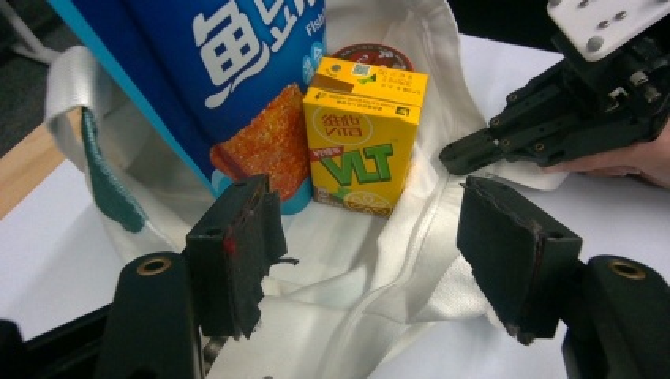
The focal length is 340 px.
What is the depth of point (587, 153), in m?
0.224
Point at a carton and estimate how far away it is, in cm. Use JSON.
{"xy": [364, 142], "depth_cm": 19.9}
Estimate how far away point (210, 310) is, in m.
0.073
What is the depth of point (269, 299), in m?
0.183
